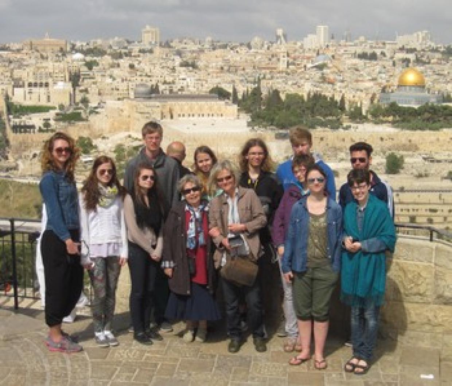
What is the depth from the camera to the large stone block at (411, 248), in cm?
503.5
